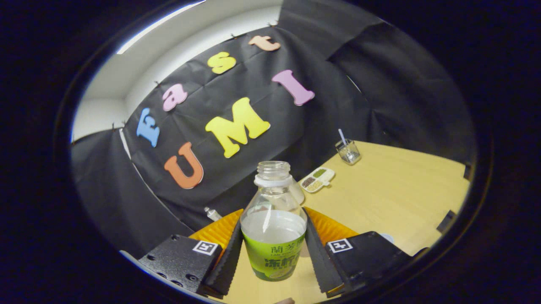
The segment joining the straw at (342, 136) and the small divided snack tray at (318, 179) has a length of 10.5 in.
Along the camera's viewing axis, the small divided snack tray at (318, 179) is 24.7 in out.
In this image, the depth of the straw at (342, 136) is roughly 23.1 in.
